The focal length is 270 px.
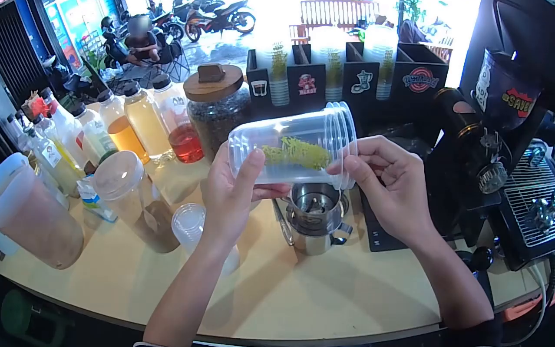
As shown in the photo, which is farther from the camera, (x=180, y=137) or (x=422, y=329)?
(x=180, y=137)

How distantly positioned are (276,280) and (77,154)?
25.91 inches

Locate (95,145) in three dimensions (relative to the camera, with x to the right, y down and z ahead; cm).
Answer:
(-51.1, -8.3, 62.3)

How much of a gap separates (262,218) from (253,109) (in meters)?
0.223

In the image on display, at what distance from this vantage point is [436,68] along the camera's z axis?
0.443 m

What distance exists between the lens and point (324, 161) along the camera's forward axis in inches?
9.74

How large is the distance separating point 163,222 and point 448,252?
0.455 meters

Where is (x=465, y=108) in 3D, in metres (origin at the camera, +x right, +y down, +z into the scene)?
(0.339, -0.120, 0.384)

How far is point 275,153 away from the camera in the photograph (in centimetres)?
24.9

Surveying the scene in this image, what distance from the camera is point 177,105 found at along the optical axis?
0.616 metres

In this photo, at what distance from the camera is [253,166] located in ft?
0.790

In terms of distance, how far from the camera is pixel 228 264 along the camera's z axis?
46.0cm

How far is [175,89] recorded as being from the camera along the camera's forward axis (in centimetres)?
54.5

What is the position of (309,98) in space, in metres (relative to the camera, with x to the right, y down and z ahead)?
(0.061, -0.142, 0.495)

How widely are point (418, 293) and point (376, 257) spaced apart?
10.8 centimetres

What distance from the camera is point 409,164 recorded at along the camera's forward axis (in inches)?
8.40

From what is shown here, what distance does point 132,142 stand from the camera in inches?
26.27

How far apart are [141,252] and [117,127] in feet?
1.053

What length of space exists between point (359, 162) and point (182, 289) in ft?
0.751
